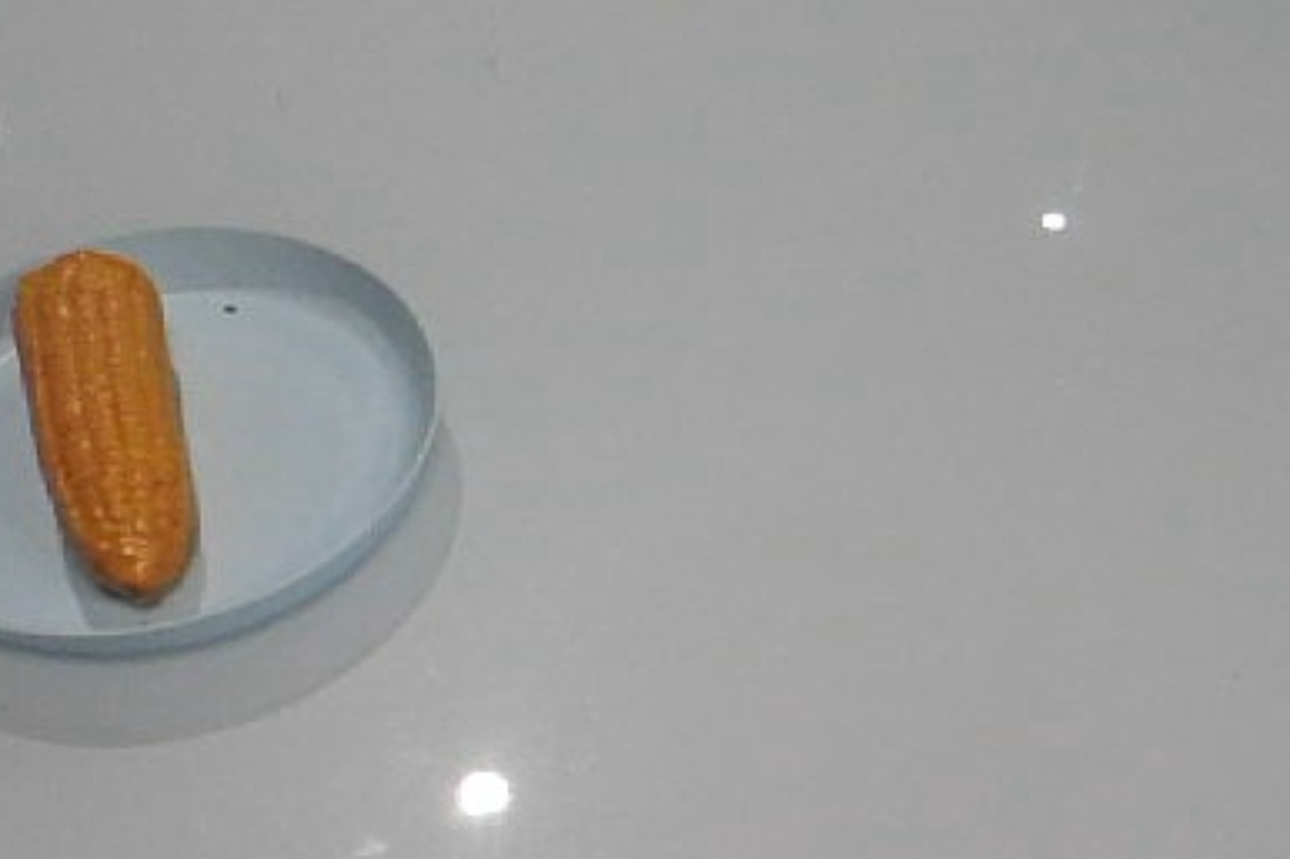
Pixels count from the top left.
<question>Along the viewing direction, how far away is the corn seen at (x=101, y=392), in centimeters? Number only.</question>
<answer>49.7</answer>
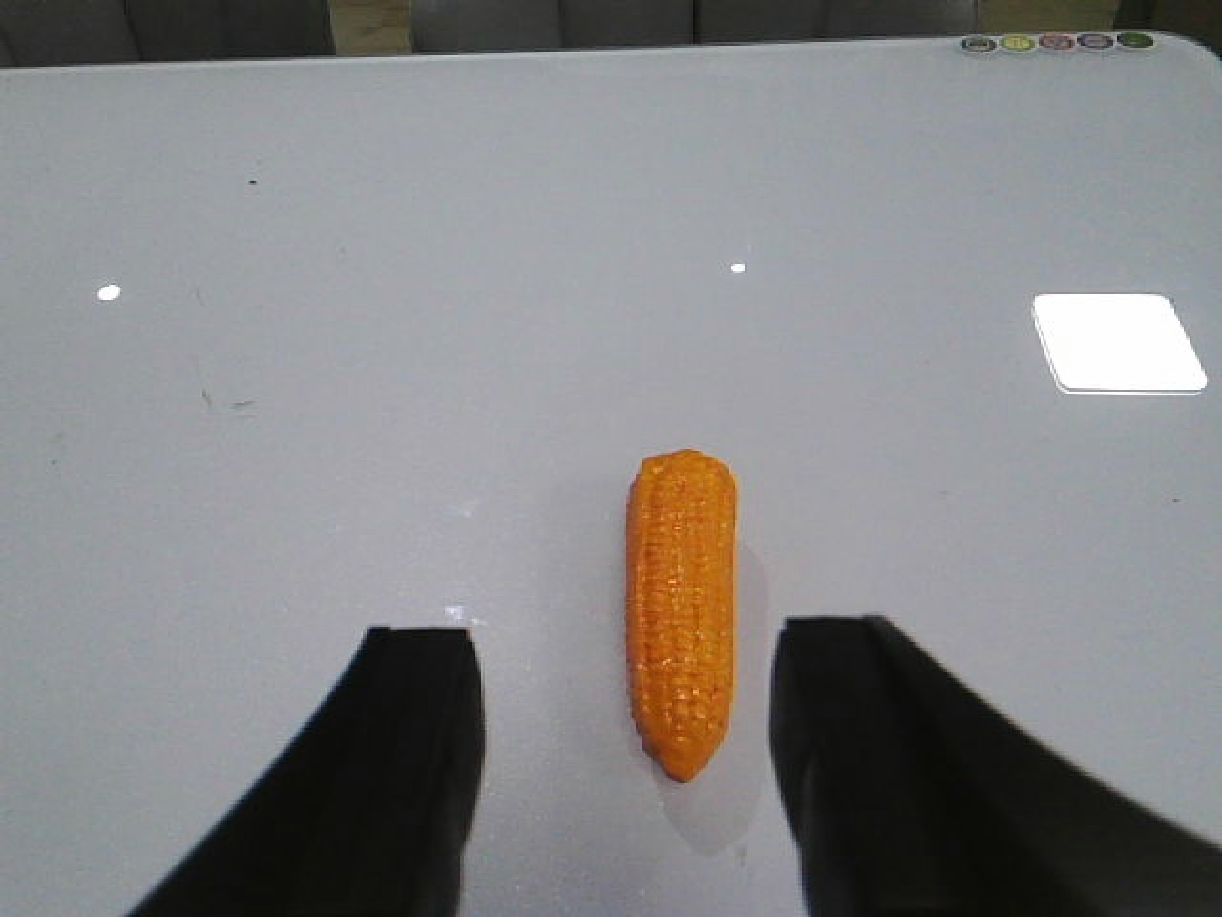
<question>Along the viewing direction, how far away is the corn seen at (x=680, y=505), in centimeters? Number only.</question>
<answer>37.6</answer>
